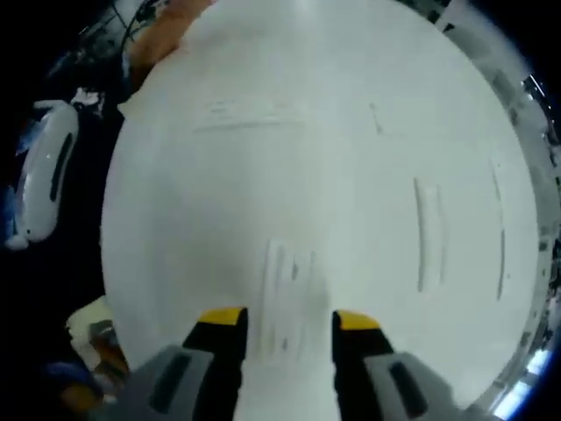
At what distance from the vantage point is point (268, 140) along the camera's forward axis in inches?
5.61

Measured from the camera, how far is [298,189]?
0.138 metres

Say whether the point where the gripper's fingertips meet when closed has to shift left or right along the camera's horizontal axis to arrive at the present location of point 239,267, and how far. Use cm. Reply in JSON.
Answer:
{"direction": "left", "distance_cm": 4.6}

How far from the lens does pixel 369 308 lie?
0.418 feet

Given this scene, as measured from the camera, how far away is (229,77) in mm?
153

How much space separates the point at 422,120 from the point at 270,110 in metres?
0.173

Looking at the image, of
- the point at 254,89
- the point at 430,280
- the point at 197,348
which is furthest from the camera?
the point at 254,89

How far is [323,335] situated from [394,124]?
0.679 ft

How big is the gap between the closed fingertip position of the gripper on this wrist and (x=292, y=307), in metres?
0.010

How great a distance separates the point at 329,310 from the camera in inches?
5.04

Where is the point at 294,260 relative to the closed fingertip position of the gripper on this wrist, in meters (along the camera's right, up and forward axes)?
(-0.005, 0.028, 0.005)

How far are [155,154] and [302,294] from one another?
0.625 ft

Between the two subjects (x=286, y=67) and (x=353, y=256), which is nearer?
(x=353, y=256)

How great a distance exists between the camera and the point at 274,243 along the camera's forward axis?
0.439 ft

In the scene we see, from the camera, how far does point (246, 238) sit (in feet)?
0.442

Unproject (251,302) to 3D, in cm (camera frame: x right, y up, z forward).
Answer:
(-2.6, -6.0, 13.0)

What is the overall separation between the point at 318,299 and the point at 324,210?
0.067 m

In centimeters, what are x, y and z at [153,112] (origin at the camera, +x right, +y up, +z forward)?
(-16.1, 13.5, 15.1)

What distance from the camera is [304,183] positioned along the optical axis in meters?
0.138

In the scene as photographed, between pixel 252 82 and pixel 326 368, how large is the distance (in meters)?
0.287

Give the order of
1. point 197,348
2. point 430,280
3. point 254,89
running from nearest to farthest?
point 197,348 < point 430,280 < point 254,89

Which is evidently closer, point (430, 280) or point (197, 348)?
point (197, 348)

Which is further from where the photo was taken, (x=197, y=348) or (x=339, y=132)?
(x=339, y=132)

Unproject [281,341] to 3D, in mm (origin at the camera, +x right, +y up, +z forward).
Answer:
(-3, -95, 126)

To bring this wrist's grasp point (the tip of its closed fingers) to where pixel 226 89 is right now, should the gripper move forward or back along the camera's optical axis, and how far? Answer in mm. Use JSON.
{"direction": "forward", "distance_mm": 23}

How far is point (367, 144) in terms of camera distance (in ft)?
0.463

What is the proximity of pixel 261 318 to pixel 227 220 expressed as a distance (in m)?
0.080
